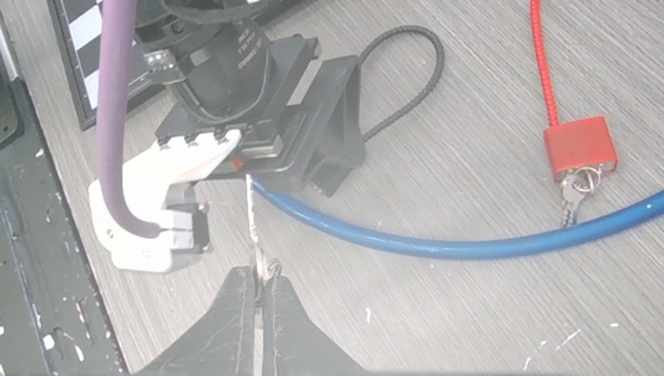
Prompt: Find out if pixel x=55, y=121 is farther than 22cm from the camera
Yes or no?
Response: yes

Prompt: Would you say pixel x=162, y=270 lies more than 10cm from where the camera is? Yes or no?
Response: yes

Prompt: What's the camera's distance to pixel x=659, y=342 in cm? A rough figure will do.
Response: 30cm

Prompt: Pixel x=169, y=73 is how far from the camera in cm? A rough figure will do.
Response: 26cm

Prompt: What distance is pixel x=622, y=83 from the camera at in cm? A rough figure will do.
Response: 36cm

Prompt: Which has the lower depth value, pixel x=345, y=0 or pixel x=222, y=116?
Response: pixel x=222, y=116

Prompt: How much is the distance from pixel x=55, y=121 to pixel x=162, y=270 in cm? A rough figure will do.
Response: 33cm

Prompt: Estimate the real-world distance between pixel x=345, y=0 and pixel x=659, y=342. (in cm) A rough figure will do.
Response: 32cm

